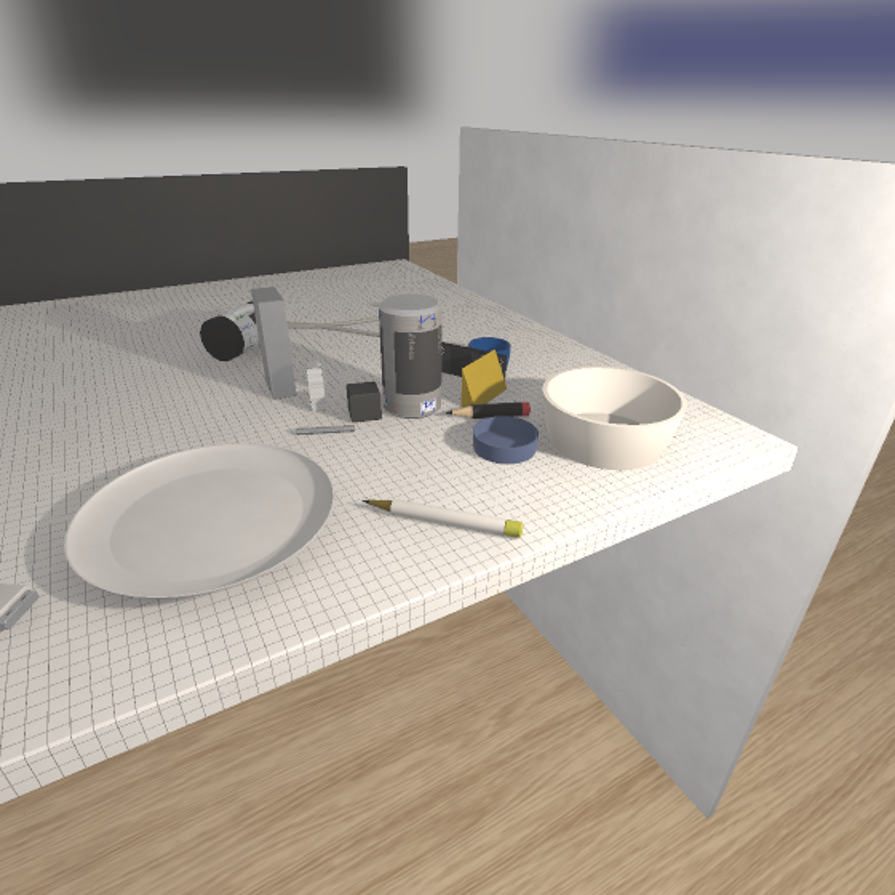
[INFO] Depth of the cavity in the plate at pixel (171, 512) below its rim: 0.5 inches
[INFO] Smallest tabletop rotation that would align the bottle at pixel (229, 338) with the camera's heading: 20 deg
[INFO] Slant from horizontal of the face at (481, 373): 67 deg
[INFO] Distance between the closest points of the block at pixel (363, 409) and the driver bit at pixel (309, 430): 0.5 inches
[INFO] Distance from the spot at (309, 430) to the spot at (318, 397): 2.2 inches
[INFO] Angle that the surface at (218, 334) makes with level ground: 90 deg
